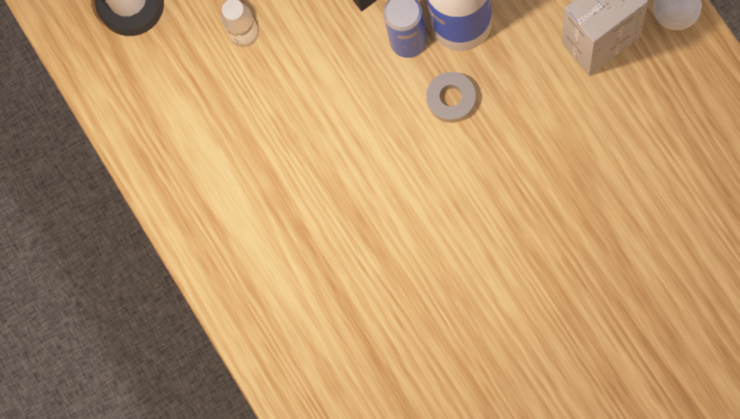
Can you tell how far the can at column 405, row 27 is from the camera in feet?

~7.8 ft.

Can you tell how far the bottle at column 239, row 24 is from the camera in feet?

~8.0 ft.

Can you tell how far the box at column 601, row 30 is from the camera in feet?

~7.6 ft.

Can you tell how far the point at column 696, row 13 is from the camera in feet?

~8.0 ft.

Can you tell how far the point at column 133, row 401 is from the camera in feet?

~10.2 ft.

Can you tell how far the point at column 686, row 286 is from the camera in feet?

~7.9 ft.

